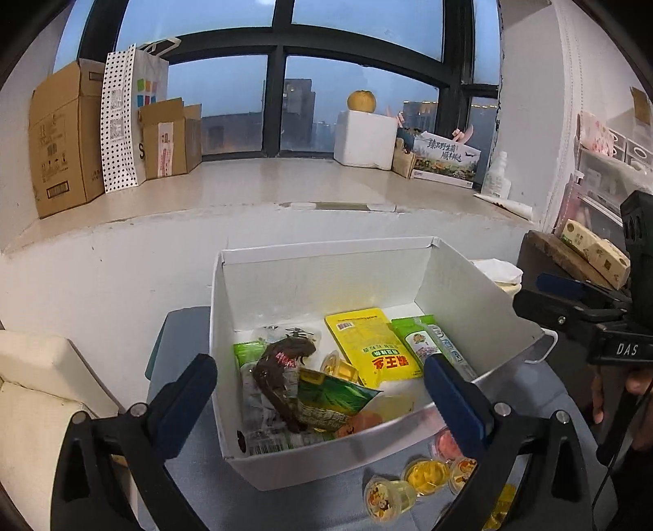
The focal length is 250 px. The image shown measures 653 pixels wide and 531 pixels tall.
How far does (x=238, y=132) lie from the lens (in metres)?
0.727

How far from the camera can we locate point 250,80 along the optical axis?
622 mm

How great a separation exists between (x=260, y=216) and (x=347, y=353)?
0.227 metres

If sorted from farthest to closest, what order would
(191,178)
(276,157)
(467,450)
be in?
(276,157), (191,178), (467,450)

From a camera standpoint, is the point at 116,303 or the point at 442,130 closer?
the point at 116,303

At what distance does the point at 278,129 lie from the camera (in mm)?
743

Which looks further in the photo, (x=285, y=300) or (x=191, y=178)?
(x=191, y=178)

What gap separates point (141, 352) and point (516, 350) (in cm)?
66.1

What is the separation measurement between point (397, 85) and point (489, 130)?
40.1 centimetres

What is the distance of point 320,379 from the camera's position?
185 mm

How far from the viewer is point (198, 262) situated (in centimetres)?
36.4

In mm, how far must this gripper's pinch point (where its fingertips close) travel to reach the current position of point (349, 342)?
167

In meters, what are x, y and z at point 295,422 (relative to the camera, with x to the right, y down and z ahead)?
(-0.024, 0.126, 0.202)

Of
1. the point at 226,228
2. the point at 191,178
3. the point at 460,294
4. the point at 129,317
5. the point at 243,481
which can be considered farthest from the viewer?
the point at 191,178

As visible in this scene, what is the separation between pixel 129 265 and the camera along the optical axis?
1.084 ft

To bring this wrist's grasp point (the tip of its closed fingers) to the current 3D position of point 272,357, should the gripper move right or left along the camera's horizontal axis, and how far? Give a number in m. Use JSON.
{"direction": "left", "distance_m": 0.050}

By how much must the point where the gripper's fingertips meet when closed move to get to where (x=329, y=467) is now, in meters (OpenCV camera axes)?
(0.005, 0.096, 0.013)

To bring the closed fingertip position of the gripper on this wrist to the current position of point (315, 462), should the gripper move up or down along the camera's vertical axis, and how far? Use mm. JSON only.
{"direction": "down", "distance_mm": 74}

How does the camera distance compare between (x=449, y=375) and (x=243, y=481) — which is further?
(x=243, y=481)

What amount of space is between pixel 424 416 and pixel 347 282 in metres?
0.206

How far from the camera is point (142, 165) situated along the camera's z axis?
478 mm

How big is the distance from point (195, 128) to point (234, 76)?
26.0 centimetres

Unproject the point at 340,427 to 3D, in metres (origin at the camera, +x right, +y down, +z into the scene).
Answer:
(0.016, 0.132, 0.201)

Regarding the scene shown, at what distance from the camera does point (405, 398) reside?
0.760ft

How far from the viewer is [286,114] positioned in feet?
2.402

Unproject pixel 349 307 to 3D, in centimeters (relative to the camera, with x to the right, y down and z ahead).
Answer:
(3.8, 3.4, 34.4)

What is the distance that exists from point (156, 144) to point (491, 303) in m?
0.766
